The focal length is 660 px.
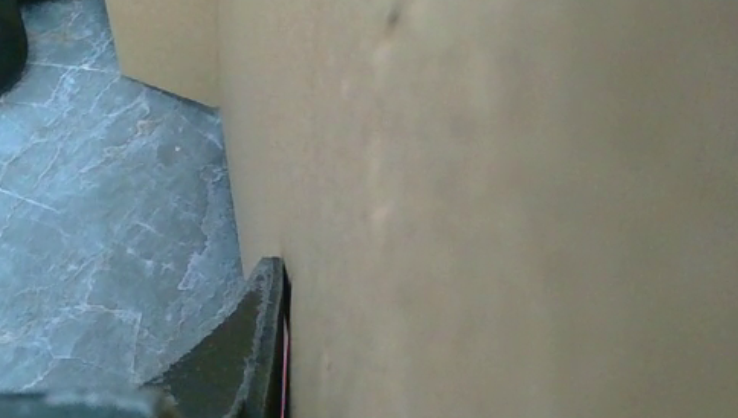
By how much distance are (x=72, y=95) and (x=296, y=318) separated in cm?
26.3

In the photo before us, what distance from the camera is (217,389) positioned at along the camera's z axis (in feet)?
0.250

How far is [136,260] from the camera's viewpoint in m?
0.294

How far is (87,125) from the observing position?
318mm

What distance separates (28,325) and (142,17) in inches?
5.90

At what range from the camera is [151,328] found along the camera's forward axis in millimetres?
282

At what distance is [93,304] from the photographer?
0.278m

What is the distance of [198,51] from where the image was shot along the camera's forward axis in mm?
317

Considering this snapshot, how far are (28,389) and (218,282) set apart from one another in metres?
0.092

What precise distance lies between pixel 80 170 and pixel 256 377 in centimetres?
26.0

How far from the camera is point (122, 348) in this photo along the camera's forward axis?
273mm

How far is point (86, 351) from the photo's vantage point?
0.268m

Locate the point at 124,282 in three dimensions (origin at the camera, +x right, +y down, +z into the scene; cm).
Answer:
(-11.0, 3.3, 28.7)

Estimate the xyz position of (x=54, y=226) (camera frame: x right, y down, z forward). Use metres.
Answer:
(-0.144, 0.008, 0.288)

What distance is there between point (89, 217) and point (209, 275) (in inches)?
2.46

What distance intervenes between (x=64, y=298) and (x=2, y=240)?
39 mm

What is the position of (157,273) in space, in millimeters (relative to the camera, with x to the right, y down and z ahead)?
(-97, 30, 295)

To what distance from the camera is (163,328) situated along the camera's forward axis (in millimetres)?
284
